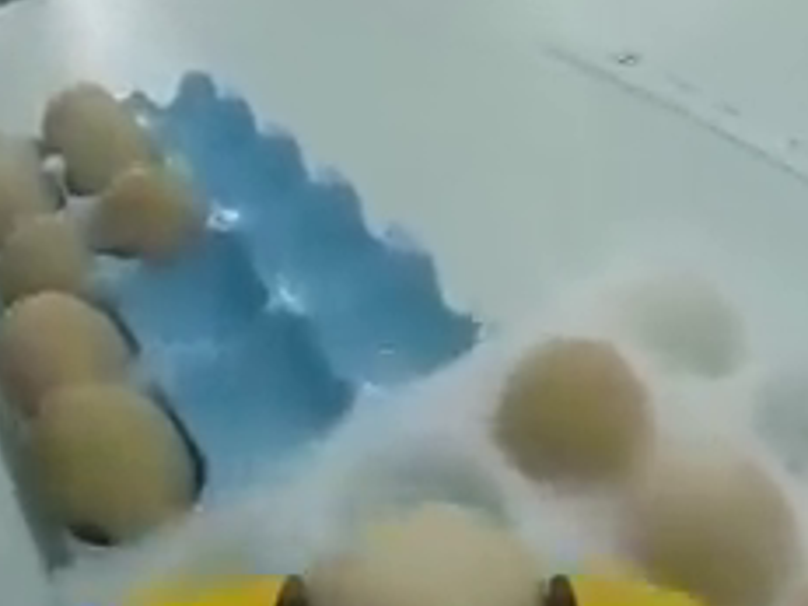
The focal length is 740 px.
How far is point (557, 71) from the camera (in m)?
0.430
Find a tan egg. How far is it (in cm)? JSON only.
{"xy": [428, 604], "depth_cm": 9.7}
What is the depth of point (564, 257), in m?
0.299
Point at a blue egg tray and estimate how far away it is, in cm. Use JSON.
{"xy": [288, 313], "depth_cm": 22.8}
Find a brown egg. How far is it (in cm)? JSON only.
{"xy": [575, 401], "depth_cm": 18.5}
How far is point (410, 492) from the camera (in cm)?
18.2
